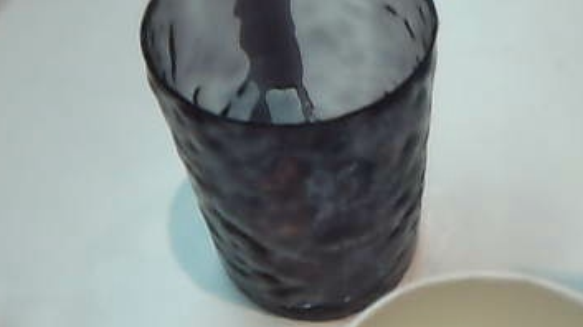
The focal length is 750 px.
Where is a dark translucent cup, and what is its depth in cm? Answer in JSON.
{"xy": [289, 38], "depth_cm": 24.7}
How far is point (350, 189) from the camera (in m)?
0.199
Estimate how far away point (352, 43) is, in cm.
24.5
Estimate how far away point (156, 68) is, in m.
0.186
